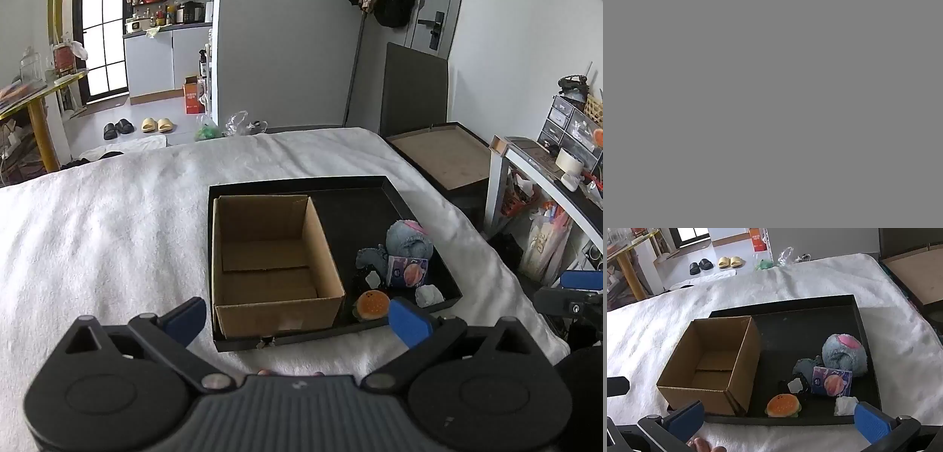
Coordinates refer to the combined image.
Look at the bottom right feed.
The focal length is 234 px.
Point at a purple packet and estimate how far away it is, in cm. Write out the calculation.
Location: (831, 381)
Edges: (812, 379), (850, 385)
Size in pixels = √((850 - 812)² + (385 - 379)²) = 38 px
Physical size ≈ 6.9 cm
Distance = focal length × physical size / size in pixels = 234 × 6.9 / 38 = 42.5 cm
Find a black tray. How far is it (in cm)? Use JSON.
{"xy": [803, 334], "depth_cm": 55.6}
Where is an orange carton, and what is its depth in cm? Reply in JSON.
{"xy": [757, 239], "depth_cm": 215.9}
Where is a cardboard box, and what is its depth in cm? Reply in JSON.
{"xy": [738, 371], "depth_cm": 39.0}
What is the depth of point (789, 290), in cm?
73.4
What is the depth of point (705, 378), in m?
0.494
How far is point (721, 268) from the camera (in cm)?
210.4
